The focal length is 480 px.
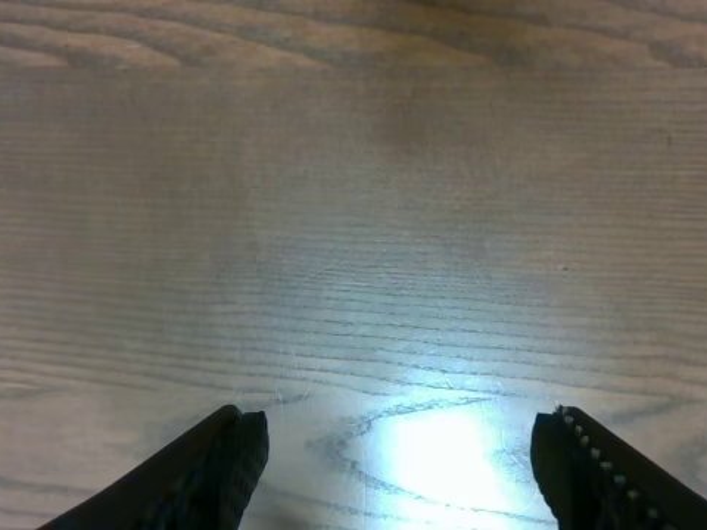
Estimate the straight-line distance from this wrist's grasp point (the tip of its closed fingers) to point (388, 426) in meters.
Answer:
0.194

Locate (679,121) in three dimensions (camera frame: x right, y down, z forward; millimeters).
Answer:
(168, -74, 230)

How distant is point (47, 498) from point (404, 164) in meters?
0.299

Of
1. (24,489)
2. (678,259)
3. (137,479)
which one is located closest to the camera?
(137,479)

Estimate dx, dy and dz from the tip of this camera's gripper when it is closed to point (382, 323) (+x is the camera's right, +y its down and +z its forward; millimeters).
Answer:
(8, -1, 173)

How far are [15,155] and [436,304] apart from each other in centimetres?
24.3

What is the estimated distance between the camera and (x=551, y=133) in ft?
0.784

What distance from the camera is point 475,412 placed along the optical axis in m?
0.271

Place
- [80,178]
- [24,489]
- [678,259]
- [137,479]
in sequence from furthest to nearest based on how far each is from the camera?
[24,489]
[80,178]
[678,259]
[137,479]

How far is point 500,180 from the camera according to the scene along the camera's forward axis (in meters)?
0.246

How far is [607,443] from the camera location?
0.073m

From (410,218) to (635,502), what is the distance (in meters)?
0.203

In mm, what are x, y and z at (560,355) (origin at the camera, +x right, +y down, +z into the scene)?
(117, 51, 258)

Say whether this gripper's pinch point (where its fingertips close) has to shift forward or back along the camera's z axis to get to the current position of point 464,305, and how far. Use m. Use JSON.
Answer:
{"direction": "forward", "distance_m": 0.166}

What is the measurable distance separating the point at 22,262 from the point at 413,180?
0.224 m

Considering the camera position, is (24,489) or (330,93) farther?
(24,489)

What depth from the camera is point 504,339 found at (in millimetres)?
261

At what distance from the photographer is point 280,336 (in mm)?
277

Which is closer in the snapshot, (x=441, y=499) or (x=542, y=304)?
(x=542, y=304)

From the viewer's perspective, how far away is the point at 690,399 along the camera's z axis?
0.831 ft

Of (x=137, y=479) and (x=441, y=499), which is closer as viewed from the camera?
(x=137, y=479)

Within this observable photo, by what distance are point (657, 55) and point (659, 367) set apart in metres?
0.167

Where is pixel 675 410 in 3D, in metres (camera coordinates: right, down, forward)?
(0.185, 0.083, 0.255)

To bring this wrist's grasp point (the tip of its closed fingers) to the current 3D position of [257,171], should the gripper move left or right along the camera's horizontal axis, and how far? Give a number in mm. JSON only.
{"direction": "left", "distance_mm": 59}

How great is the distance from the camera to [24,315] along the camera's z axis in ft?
0.961

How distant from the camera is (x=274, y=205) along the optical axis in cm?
26.4

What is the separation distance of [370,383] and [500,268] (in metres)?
0.098
